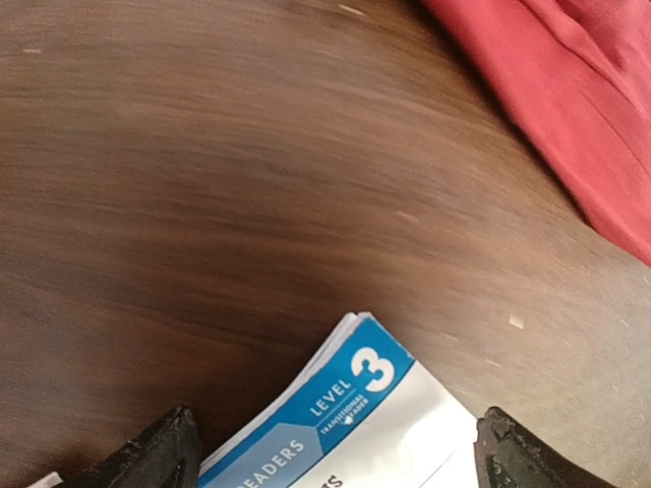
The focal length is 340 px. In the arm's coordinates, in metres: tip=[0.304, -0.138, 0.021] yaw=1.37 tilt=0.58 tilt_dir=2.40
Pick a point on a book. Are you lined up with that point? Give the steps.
Book: pixel (364, 419)
Where the gripper would land: (333, 426)
Offset right in the image ≈ 0.010 m
Offset up in the image ≈ 0.001 m
Image right, in the arm's axes = (cos(yaw), sin(yaw)) = (cos(1.37), sin(1.37)) = (0.199, 0.980)
Image up, in the arm's axes = (-sin(yaw), cos(yaw)) = (-0.980, 0.199)
Move = offset right × image right + offset up × image up = 0.010 × (0.199, 0.980) + 0.001 × (-0.980, 0.199) = (0.001, 0.010) m
New position = tip + move = (0.304, -0.138) + (0.001, 0.010) = (0.305, -0.128) m
Distance to move = √(0.001² + 0.010²) = 0.010 m
Lined up (within 0.02 m)? 0.010 < 0.02, so yes
